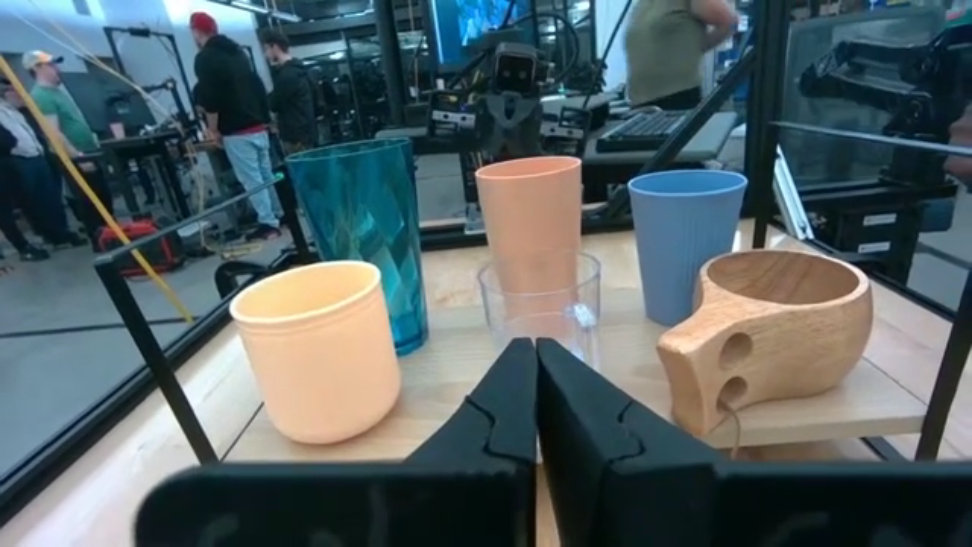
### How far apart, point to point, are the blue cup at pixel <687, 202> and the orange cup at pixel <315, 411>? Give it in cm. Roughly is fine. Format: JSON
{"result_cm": 27}

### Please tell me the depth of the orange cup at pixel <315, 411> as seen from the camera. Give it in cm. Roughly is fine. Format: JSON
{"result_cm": 28}

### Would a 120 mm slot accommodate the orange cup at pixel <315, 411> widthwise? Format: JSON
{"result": true}

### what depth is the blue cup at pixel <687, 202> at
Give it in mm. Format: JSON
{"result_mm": 325}

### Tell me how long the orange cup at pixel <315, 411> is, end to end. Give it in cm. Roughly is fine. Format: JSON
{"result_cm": 12}

